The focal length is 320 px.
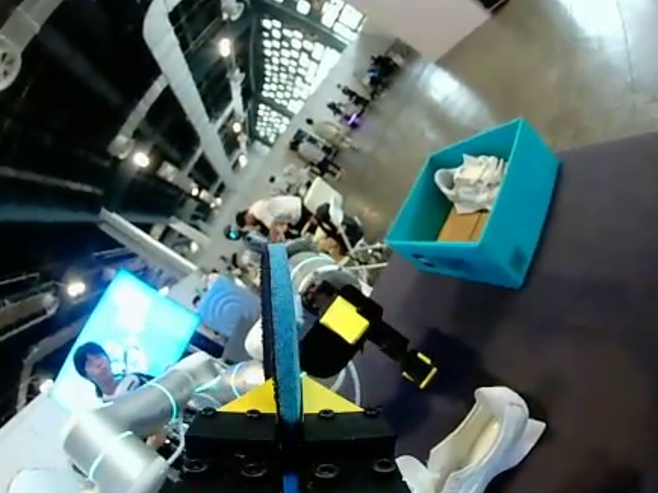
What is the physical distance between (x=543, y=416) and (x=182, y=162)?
8416mm

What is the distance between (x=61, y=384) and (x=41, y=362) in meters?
5.53

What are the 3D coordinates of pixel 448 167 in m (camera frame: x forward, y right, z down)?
(0.809, 0.329, -0.216)

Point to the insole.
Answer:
(279, 321)

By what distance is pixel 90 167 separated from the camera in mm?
4974

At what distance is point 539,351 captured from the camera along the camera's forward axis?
0.40 meters

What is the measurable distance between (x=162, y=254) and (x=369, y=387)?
266.32 inches

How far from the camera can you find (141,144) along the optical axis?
19.846ft

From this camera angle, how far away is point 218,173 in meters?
7.58

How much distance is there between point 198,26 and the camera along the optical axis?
17.355 ft

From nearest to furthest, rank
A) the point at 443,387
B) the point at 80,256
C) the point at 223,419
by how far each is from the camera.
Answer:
the point at 223,419 → the point at 443,387 → the point at 80,256

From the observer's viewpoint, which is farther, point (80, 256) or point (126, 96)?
point (80, 256)

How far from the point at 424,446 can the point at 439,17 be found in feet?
19.77

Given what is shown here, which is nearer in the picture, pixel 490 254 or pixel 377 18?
pixel 490 254

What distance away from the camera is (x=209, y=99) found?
23.633ft

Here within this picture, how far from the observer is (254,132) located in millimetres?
7843

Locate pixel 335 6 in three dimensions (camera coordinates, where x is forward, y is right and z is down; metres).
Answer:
(5.831, 0.320, -5.528)

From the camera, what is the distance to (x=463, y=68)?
3763 mm
